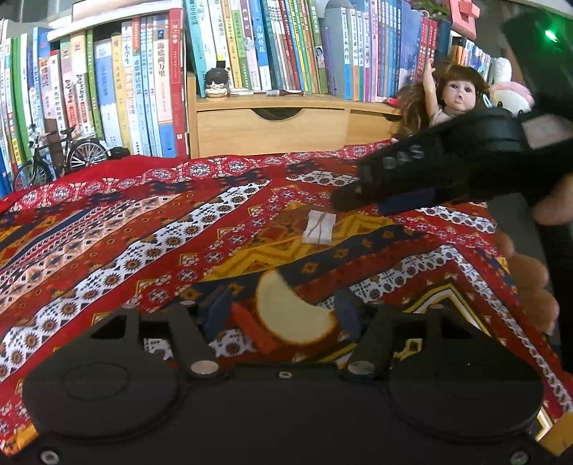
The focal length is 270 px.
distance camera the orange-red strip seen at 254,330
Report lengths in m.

approximately 0.167 m

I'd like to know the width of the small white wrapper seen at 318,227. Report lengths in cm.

approximately 2.6 cm

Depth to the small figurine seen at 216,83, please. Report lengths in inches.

approximately 13.1 in

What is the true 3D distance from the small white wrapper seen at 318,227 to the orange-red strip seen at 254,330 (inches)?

approximately 4.8 in

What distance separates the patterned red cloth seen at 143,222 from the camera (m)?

approximately 0.252 m

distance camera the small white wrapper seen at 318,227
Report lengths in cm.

approximately 25.4 cm

